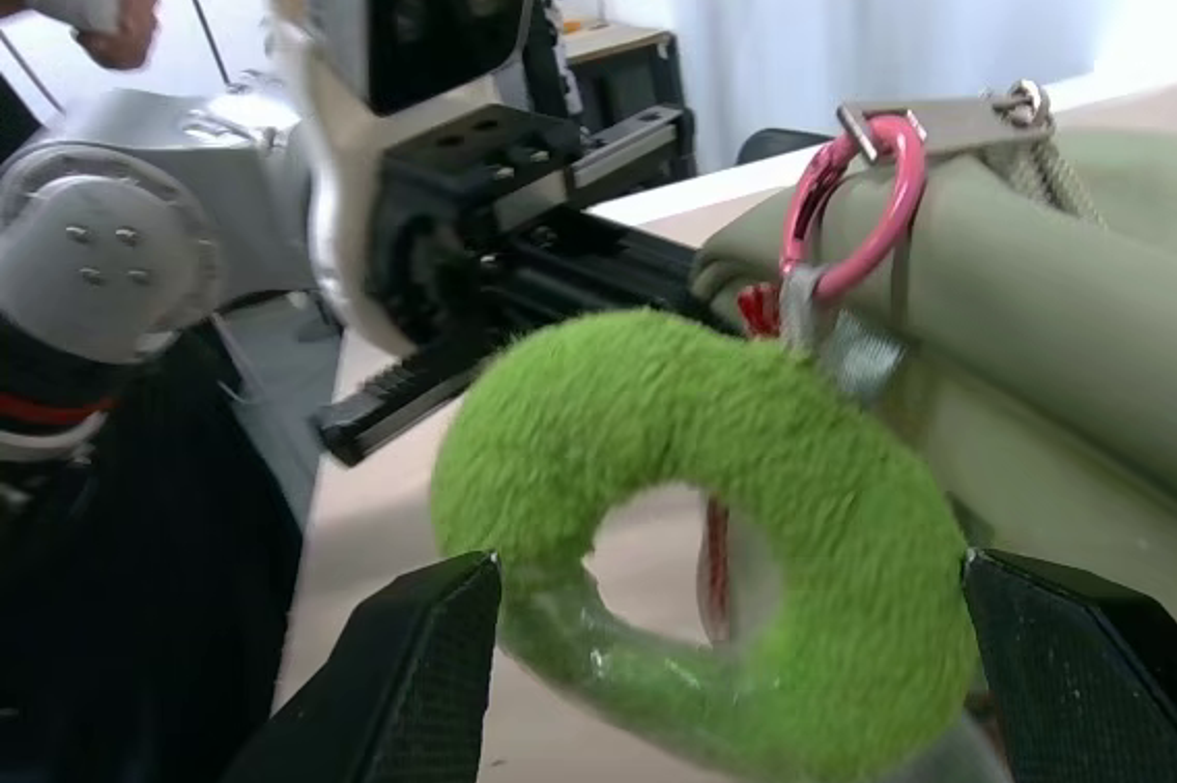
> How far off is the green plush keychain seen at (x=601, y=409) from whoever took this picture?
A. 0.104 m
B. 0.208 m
A
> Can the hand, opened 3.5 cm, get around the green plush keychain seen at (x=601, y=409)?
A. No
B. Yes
A
